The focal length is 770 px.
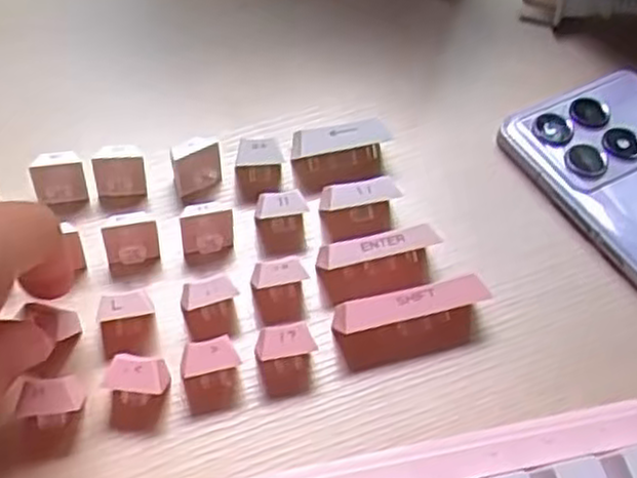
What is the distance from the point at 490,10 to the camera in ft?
1.192

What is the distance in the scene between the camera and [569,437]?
208 millimetres

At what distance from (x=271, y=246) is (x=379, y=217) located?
41 millimetres

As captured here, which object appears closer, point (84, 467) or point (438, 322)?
point (84, 467)

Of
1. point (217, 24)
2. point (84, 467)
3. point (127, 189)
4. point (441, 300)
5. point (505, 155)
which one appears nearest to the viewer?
point (84, 467)

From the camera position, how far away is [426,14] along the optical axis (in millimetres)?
356

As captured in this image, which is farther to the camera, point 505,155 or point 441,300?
point 505,155

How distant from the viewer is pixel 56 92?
0.311 meters

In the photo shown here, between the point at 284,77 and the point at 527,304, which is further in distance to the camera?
the point at 284,77

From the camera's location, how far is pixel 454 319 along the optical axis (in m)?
0.257

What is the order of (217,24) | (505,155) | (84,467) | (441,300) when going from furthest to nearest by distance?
(217,24) → (505,155) → (441,300) → (84,467)

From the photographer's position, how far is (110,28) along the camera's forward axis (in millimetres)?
331

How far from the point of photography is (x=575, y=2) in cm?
34.8

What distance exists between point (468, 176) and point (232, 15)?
12.7cm

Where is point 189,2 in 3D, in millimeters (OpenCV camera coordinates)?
(-57, -105, 342)

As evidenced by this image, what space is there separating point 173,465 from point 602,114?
0.686ft

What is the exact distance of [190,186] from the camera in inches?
10.89

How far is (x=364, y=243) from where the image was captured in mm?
259

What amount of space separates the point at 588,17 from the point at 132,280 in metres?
0.232

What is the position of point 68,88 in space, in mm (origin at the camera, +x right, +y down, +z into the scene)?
(-102, -61, 312)

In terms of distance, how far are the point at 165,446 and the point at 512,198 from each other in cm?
15.5

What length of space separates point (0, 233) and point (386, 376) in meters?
0.132

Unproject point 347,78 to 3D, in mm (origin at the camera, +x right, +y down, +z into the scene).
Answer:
(12, -68, 331)
